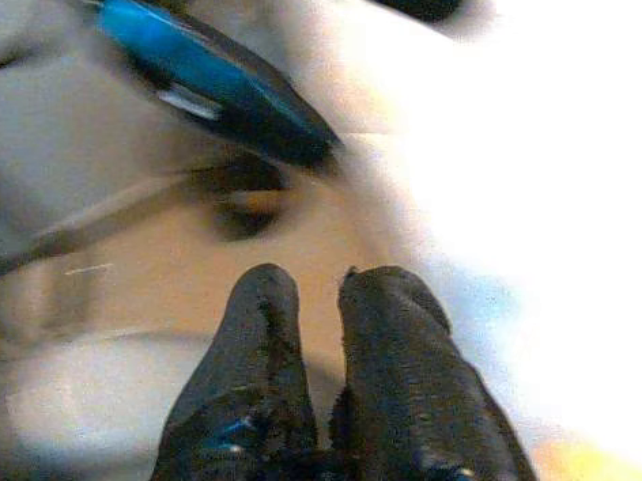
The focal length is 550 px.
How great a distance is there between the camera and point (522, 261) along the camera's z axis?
26.9cm

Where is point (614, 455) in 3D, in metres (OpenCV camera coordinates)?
(0.111, 0.082, 0.213)

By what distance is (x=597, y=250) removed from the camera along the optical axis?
25.3 cm

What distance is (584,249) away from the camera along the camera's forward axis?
25.6 cm

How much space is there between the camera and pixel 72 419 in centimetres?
29.7

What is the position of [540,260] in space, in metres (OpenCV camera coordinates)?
(0.103, 0.010, 0.264)

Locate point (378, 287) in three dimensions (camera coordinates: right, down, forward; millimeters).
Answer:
(8, 7, 83)

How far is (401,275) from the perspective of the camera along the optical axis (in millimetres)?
89

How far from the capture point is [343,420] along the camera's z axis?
2.77 inches

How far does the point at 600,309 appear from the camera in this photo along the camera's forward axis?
23.9 centimetres

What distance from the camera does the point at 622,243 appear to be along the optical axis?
0.817 feet

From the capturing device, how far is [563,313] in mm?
247
